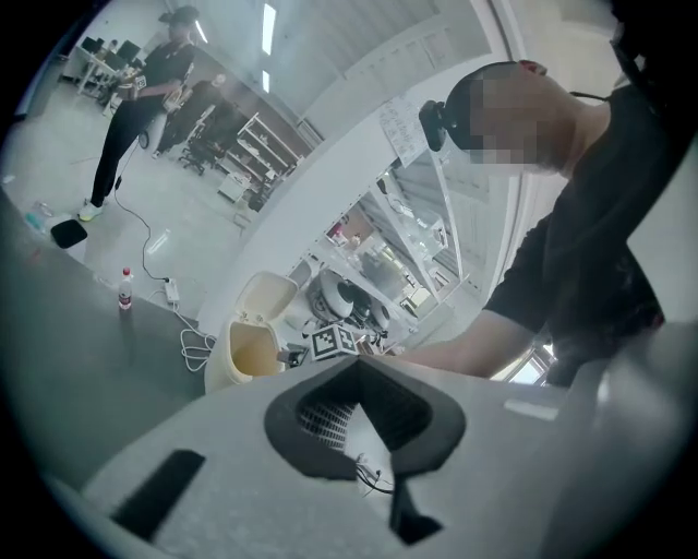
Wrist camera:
Q1. What's the straight distance from point <357, 257> over to point <236, 328>, in feet?
A1. That's roughly 3.6 feet.

Q2. What's the straight distance from the bin located at <252, 351> over to point <311, 193>, in feet?
A2. That's roughly 2.3 feet.

Q3. What's the straight distance from point <405, 192> over to point <498, 240>, in feet?
A3. That's roughly 5.5 feet.

Q4. What's the straight distance from point <459, 191> over to point <407, 237>, in feet?
A4. That's roughly 5.9 feet.

Q5. Point <405, 192> and the bin located at <252, 351>: which of them is farther from the lens?
A5. Point <405, 192> sits farther back.

Q6. Estimate depth: point <498, 240>. I need it in feet.
A6. The depth is 6.2 feet.

Q7. Hey, which is nearer the camera, point <236, 328> or point <357, 257>?
A7. That would be point <236, 328>.

Q8. Which is closer: point <459, 191>, point <311, 193>?
A8. point <311, 193>

